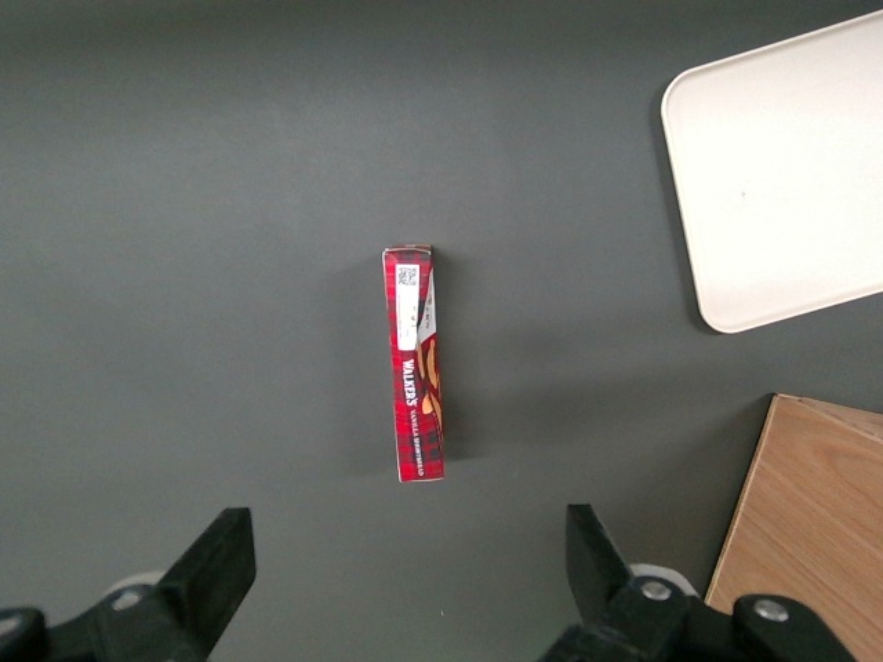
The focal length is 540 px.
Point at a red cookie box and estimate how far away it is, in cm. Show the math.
Position in the image: (415, 362)
Edges: (407, 245), (422, 480)
Size in the image = √((422 − 407)² + (480 − 245)²) = 235 px
Real size ≈ 21.2 cm
Distance from the camera = focal length × real size / size in the image = 540 × 21.2 / 235 = 48.7 cm
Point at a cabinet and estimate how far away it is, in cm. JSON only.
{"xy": [807, 524], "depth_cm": 49.5}
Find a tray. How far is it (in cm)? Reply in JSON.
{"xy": [778, 179], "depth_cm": 53.5}
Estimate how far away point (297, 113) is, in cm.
52.1
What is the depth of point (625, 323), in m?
0.565
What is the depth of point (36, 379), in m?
0.570
